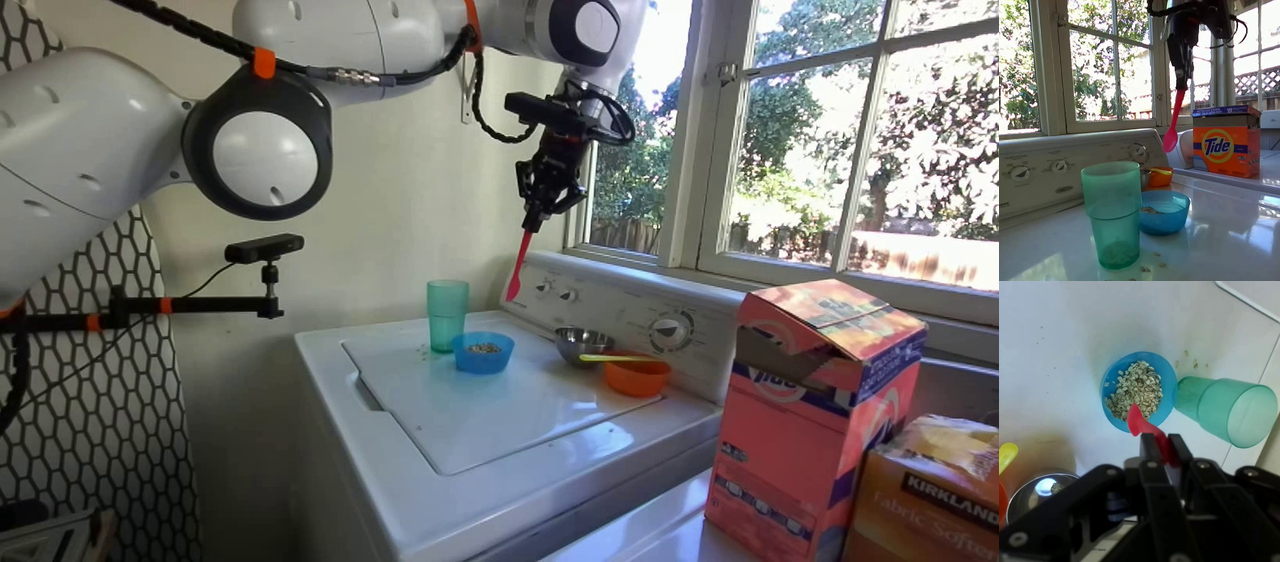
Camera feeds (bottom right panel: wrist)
Looking at the picture, what's the actual width of the translucent green cup at (1218,401)?
about 8.1 centimeters
The translucent green cup at (1218,401): how long?
about 14.2 centimeters
Find the depth of the blue bowl at (1170,394).
about 44.9 centimeters
